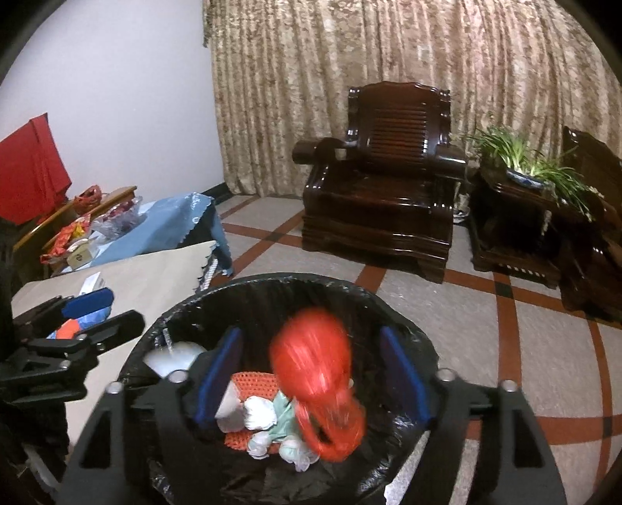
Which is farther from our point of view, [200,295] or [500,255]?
[500,255]

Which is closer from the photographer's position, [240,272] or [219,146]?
[240,272]

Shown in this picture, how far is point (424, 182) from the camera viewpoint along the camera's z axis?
130.9 cm

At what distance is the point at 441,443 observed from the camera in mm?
48

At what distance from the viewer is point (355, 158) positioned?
4.969 feet

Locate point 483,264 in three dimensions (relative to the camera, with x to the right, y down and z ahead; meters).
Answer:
(0.944, 0.054, 1.065)

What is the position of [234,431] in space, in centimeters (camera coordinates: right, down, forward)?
(-11.6, 26.8, 27.5)

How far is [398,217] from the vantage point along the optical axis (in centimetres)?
103.6

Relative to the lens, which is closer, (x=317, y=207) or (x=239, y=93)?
(x=317, y=207)

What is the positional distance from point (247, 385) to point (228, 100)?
8.603ft

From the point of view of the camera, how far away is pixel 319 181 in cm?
122.3

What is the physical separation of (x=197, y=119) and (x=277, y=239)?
5.544ft

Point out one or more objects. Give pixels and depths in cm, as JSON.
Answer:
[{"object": "red plastic bag", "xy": [319, 384], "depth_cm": 13.1}]

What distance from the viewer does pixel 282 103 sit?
6.068 feet

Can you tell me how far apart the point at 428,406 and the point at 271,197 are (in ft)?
7.928

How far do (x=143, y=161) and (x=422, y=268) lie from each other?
229.6cm

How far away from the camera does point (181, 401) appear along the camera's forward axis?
0.236 feet

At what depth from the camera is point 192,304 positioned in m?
0.315
